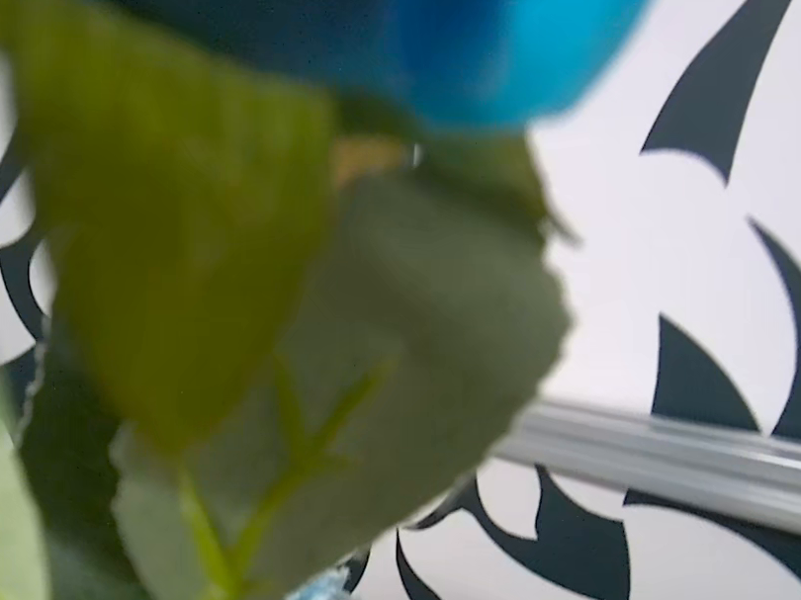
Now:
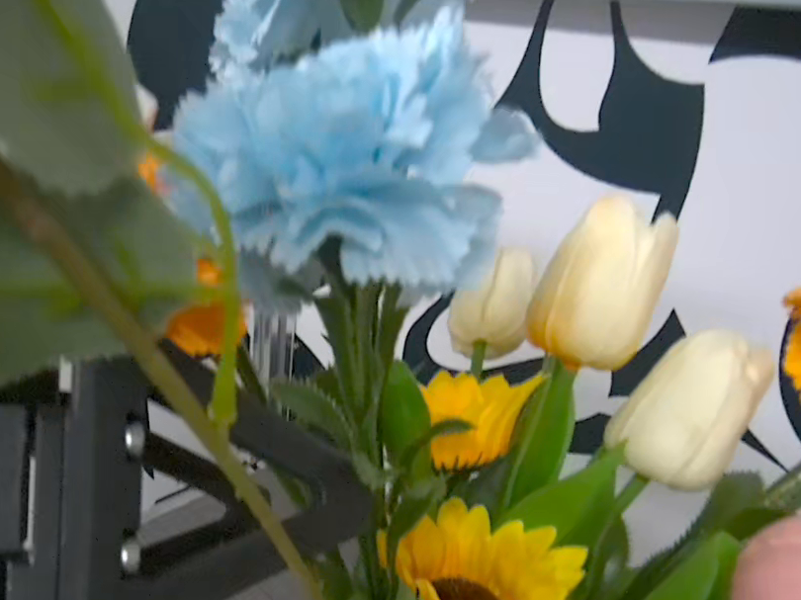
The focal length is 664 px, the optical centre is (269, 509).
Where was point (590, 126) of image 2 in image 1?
[530, 535]
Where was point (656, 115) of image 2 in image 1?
[585, 539]
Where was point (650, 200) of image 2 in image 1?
out of view
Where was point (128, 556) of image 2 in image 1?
out of view
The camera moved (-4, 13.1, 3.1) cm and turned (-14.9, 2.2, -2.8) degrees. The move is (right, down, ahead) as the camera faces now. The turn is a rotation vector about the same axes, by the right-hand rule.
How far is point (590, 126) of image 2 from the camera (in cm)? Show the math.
In image 1: (530, 535)
Lens distortion: small, but non-square pixels can throw off triangulation
Estimated depth ≈ 41.1 cm
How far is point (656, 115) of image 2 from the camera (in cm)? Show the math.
In image 1: (585, 539)
Lens distortion: small, but non-square pixels can throw off triangulation
Estimated depth ≈ 38.3 cm
